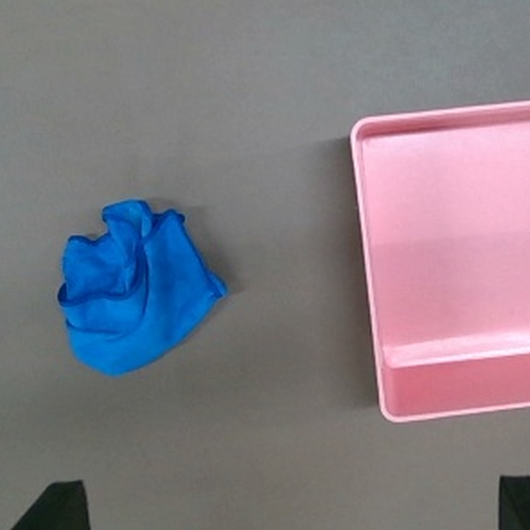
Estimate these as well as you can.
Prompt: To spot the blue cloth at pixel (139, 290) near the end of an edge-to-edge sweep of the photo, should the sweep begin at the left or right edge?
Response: right

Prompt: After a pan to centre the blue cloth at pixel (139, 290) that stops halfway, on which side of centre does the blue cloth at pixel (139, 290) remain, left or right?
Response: left

